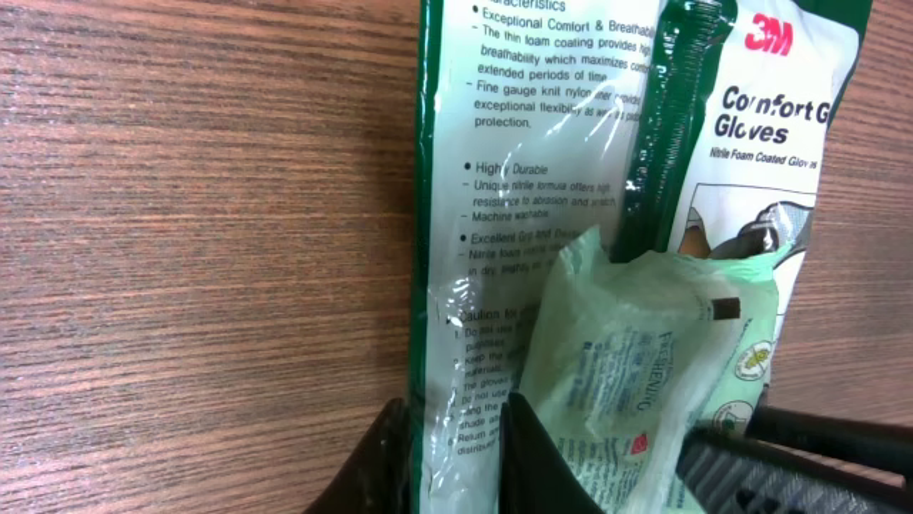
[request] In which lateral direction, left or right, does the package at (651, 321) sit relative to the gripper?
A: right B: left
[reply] A
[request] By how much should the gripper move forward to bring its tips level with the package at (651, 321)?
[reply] 0.9 inches
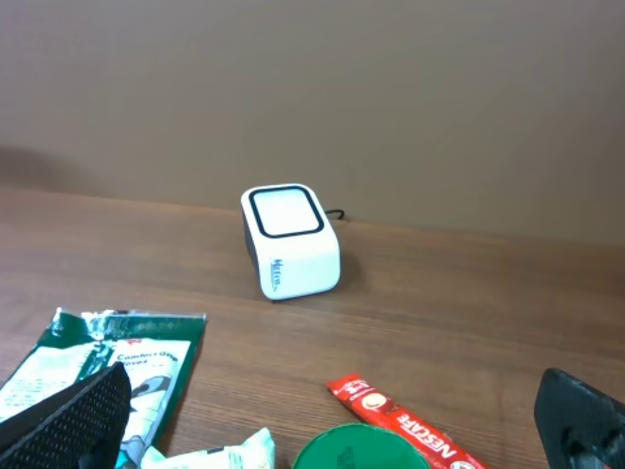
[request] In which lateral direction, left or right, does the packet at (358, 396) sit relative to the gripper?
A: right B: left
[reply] A
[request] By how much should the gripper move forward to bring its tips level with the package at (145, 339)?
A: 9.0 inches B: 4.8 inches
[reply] A
